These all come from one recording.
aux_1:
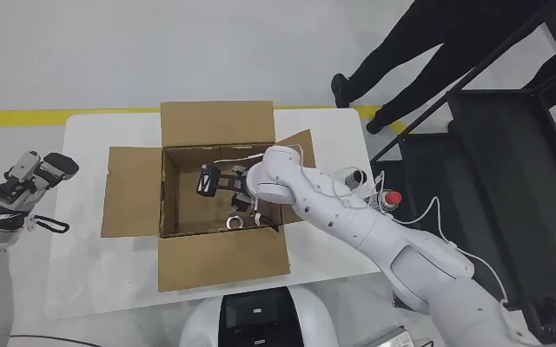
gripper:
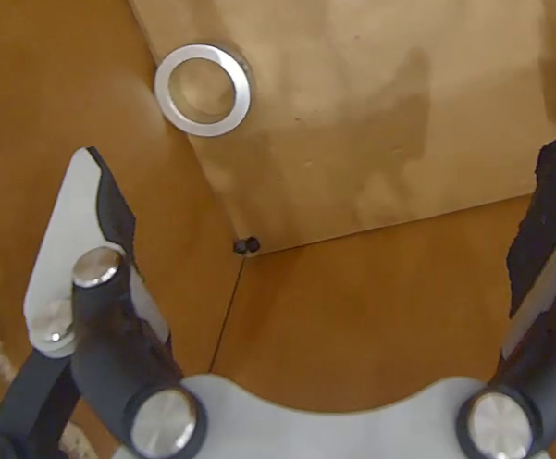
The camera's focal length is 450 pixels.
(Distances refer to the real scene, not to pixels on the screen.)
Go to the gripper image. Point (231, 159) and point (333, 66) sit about 8.1 cm from each other.
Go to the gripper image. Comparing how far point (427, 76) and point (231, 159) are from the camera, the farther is point (231, 159).
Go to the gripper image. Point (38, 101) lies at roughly 15.8 cm from the camera.
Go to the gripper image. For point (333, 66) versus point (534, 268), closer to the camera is point (534, 268).
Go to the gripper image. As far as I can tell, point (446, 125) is 22.8 cm from the camera.
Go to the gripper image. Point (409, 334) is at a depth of 21.2 cm.
